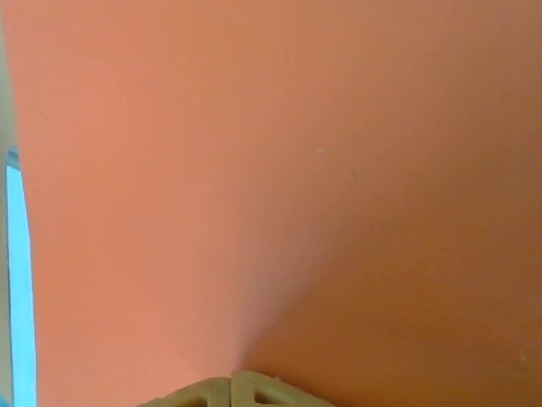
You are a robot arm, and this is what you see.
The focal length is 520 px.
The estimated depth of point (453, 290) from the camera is 70 mm.
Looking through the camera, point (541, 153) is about 64 mm away.
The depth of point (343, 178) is 77 mm.
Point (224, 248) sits 90 mm from the camera.
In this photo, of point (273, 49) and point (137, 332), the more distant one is point (137, 332).
